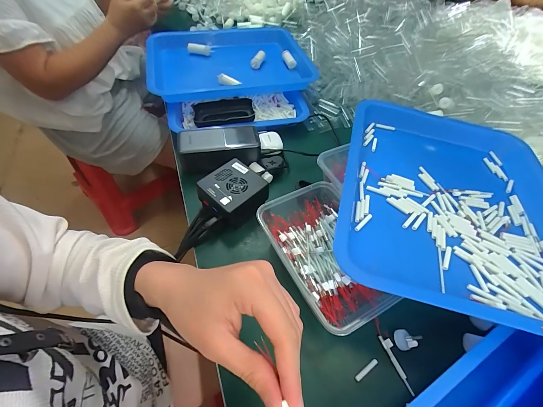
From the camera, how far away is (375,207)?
33.4cm

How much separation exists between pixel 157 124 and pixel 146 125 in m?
0.046

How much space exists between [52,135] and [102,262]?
2.481ft

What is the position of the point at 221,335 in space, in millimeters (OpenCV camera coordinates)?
(-31, 82, 168)

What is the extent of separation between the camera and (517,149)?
40.2 centimetres

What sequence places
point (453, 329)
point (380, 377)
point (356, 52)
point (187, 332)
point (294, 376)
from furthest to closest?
point (356, 52), point (453, 329), point (380, 377), point (187, 332), point (294, 376)

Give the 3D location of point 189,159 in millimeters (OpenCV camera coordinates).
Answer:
(-130, -70, 425)

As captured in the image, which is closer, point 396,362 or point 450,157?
point 396,362

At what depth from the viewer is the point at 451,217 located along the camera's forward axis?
328 mm

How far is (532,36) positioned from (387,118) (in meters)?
0.596

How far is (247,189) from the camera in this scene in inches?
14.54

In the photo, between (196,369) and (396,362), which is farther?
(196,369)

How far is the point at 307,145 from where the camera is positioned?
1.756ft

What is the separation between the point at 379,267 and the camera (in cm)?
26.0

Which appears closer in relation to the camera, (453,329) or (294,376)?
(294,376)

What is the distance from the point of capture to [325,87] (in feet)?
1.916

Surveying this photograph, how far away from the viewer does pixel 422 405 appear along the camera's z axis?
9.04 inches

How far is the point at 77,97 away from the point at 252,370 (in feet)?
2.785

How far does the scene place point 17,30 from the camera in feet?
1.711

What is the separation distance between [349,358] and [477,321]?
164 mm

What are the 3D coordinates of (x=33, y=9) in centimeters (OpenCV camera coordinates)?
(-50.5, -41.2, 56.9)

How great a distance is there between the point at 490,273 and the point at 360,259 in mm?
144

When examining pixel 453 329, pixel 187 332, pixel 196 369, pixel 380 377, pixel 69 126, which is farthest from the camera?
pixel 69 126
